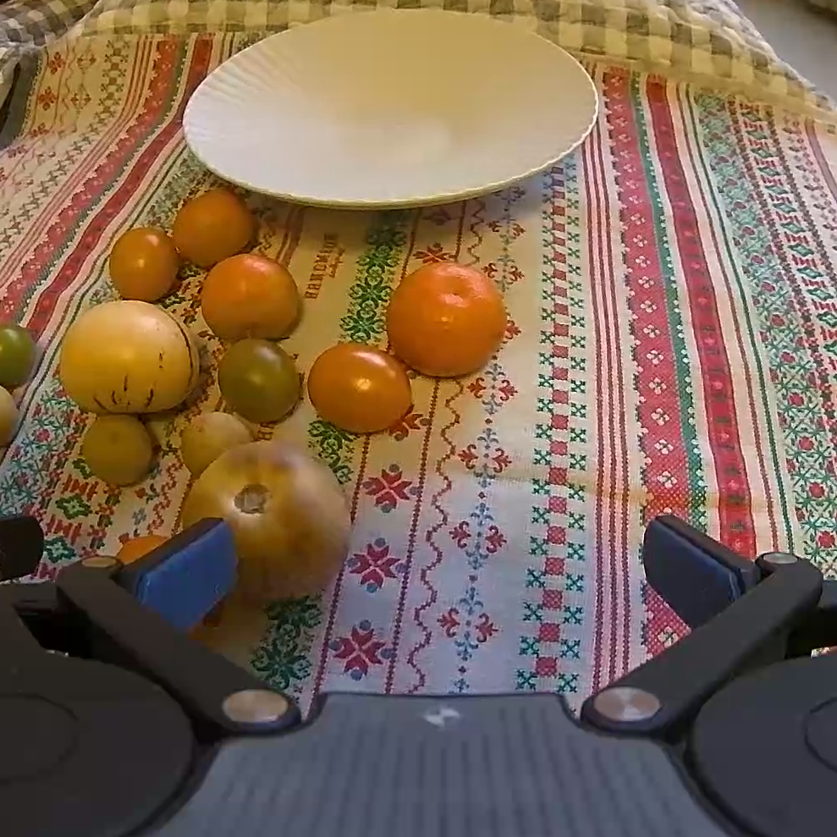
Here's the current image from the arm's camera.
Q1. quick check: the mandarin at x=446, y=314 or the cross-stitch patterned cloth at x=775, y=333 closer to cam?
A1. mandarin

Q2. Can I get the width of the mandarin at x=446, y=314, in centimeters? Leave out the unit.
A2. 4.4

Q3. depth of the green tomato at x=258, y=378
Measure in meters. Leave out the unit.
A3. 0.220

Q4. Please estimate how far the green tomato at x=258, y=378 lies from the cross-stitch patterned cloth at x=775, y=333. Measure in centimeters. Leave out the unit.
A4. 22.8

